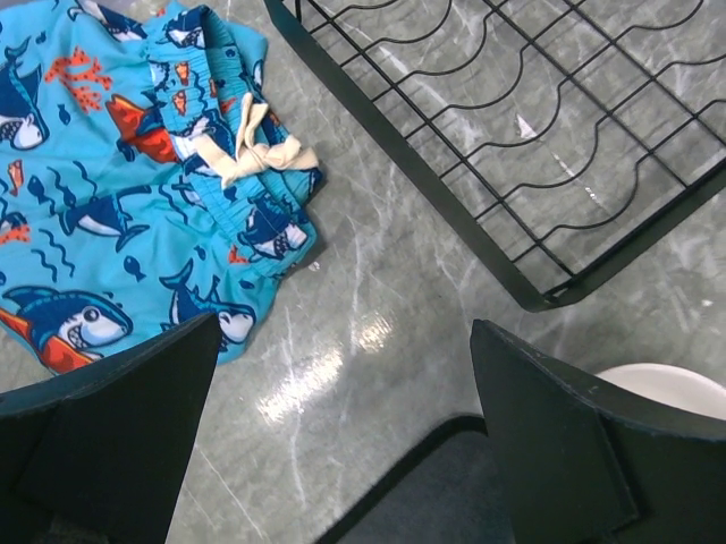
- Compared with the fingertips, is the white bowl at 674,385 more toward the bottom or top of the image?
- bottom
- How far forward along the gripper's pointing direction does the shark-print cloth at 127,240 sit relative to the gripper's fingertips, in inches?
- roughly 4.7 inches
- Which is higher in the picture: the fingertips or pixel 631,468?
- the fingertips
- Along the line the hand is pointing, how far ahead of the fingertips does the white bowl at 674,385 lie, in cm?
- roughly 2.3 centimetres
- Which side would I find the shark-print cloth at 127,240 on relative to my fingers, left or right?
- left
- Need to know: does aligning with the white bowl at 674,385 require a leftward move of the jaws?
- nope
